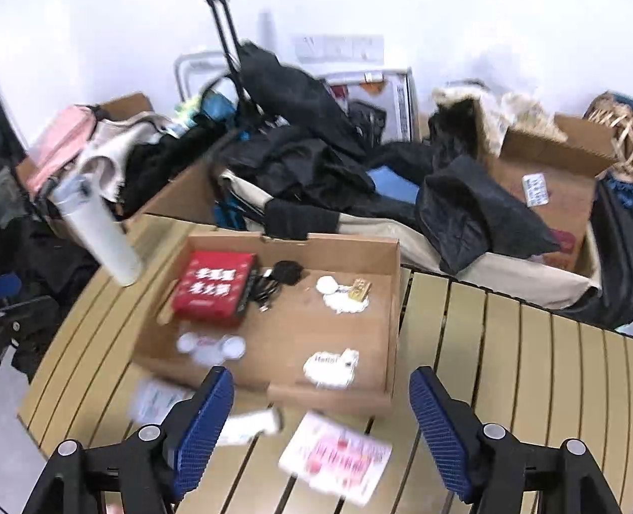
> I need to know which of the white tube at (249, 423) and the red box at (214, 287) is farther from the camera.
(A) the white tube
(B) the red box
B
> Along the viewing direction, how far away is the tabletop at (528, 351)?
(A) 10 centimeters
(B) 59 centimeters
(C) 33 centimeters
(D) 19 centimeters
C
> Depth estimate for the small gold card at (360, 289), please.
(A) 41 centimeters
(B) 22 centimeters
A
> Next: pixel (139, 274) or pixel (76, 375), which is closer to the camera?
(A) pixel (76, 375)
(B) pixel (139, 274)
A
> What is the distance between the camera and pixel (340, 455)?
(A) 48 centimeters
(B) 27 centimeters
B
